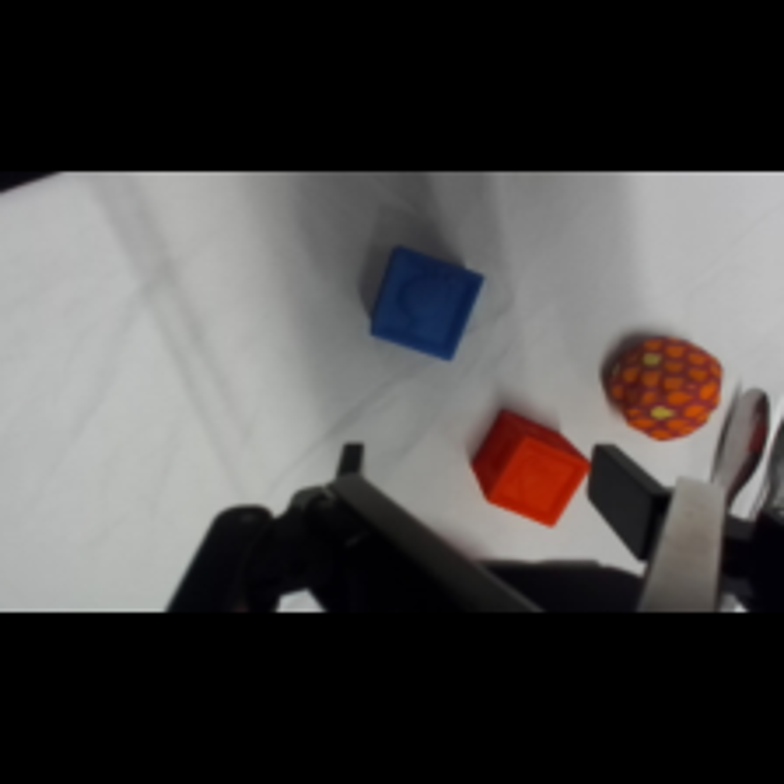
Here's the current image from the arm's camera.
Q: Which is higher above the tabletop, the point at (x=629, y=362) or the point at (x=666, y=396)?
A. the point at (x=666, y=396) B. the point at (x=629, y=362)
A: A
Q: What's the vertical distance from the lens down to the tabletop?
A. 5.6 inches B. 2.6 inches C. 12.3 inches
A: C
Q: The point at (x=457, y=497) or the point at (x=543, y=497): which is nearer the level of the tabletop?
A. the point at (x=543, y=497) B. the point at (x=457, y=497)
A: B
